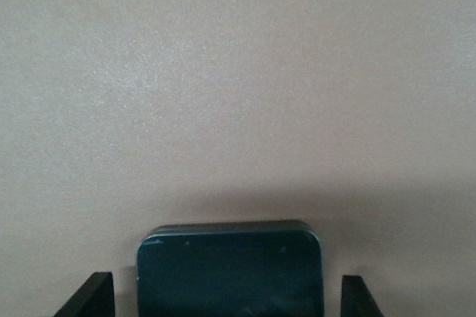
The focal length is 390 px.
[INFO] the phone camera range (m): 0.151
